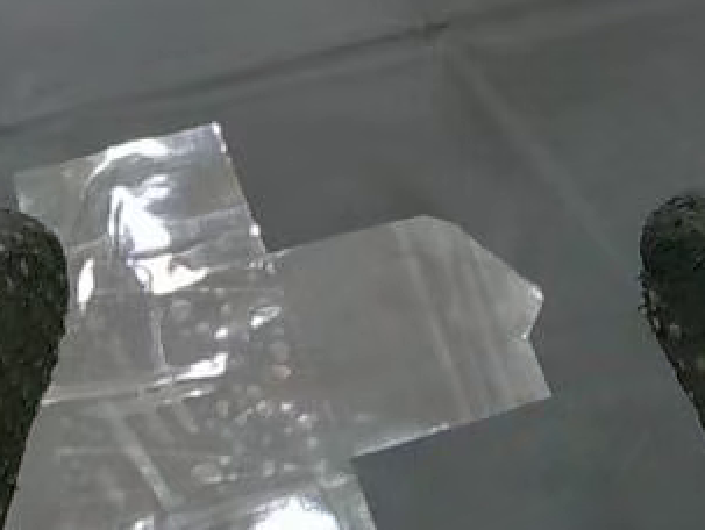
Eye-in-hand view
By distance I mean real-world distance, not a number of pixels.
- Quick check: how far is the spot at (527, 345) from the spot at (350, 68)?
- 9.9 cm
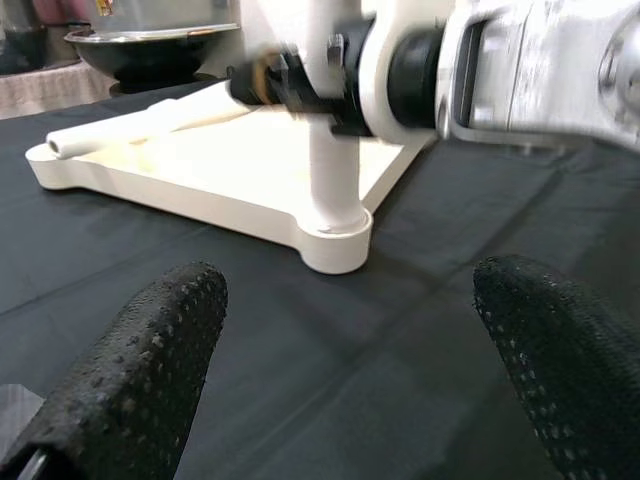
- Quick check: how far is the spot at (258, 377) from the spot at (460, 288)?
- 14.8 cm
